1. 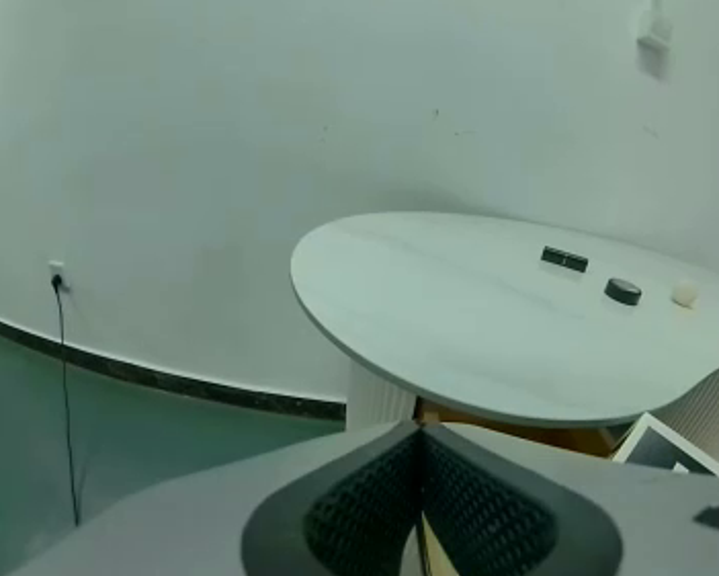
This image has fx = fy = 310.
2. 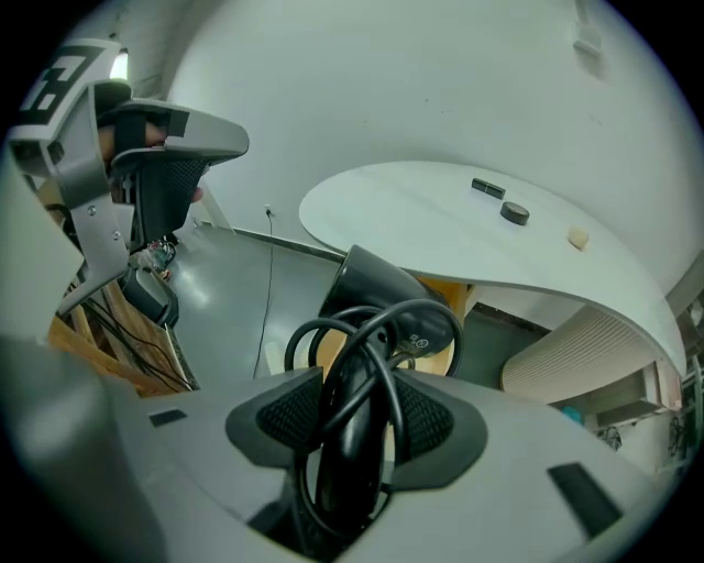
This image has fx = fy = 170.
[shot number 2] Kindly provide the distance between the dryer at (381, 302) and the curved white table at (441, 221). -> 0.169 meters
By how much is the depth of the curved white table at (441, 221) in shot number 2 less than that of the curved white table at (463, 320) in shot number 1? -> 0.058 meters
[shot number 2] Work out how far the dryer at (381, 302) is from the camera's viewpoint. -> 0.124 meters
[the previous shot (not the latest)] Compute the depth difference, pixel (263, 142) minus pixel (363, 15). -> 0.146 meters
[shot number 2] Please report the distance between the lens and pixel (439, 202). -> 0.248 meters
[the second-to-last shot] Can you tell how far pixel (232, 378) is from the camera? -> 1.017 meters
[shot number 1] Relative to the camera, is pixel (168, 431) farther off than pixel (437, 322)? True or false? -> true
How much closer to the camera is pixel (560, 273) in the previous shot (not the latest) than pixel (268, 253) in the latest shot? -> 1.198 meters
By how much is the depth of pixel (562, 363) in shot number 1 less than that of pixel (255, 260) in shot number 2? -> 1.352 meters
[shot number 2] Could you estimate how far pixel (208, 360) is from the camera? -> 0.949 meters
